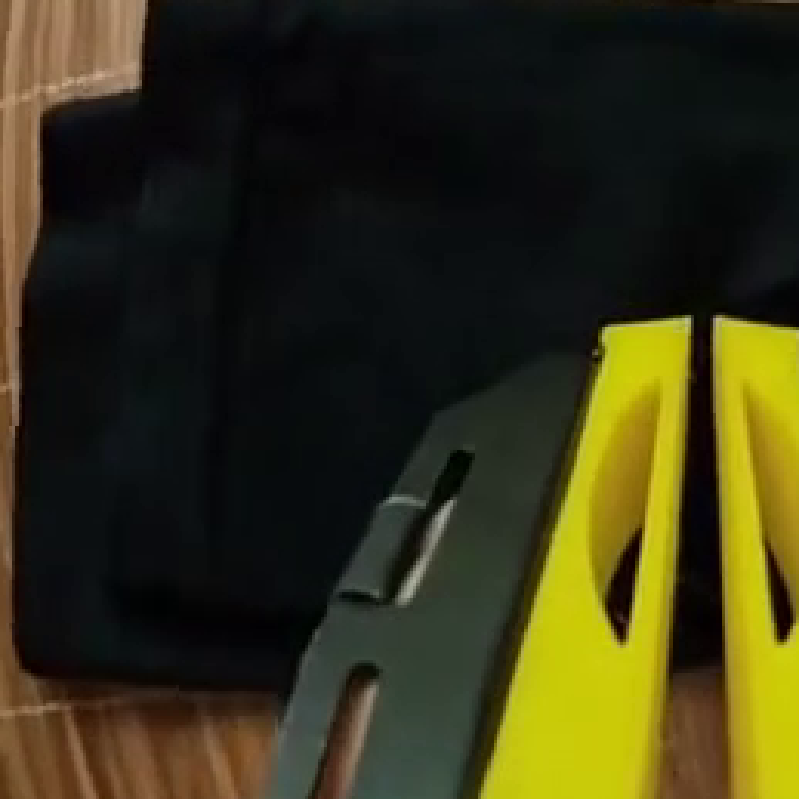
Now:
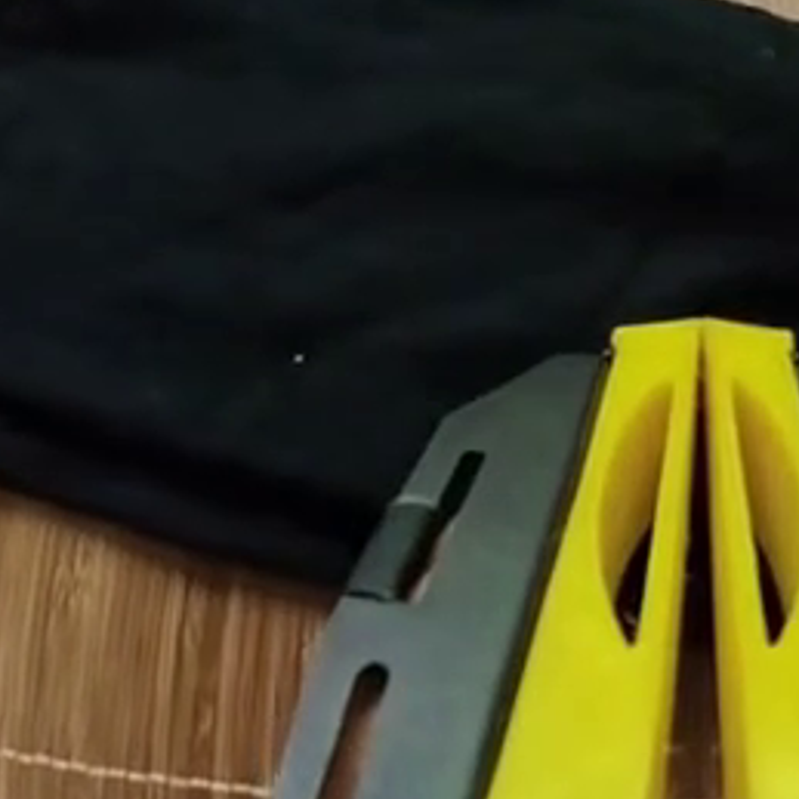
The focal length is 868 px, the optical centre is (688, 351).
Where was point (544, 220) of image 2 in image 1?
out of view
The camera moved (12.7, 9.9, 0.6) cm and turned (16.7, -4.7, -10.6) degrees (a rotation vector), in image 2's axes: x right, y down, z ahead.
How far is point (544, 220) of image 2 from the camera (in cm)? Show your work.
Same point in image 1: out of view, so can't triangulate
Depth ≈ 21.0 cm
